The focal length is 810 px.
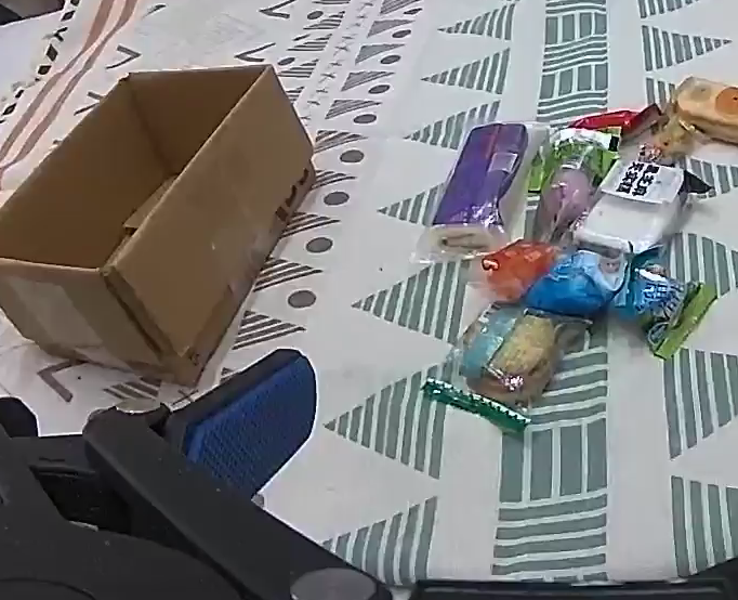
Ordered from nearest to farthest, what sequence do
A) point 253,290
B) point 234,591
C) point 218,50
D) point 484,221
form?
point 234,591 < point 484,221 < point 253,290 < point 218,50

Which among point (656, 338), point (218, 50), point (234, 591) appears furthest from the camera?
point (218, 50)

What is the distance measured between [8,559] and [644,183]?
0.435 m

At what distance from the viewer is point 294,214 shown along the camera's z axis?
0.568m

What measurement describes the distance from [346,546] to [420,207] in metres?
0.243

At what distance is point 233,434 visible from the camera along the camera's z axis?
0.115 meters

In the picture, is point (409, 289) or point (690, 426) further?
point (409, 289)

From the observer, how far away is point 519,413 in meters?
0.405

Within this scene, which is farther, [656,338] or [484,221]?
[484,221]

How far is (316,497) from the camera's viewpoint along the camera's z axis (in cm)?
41.4

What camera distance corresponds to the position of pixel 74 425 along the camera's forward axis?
0.500 metres

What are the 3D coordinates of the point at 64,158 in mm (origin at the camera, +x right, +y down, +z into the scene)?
(-227, -92, 557)

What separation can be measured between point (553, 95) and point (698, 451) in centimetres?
32.9

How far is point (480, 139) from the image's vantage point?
53.5 centimetres

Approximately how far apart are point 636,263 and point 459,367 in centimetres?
11.3

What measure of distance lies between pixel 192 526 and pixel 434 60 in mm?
639

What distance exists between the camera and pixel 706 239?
435 millimetres

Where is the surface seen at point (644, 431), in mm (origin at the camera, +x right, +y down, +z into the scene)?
(130, 67, 374)

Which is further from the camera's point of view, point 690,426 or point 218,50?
point 218,50

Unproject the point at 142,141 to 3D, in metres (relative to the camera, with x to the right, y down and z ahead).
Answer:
(-0.185, -0.118, 0.623)

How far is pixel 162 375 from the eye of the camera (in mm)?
493

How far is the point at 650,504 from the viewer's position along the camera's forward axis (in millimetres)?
345

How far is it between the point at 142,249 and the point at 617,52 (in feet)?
1.312
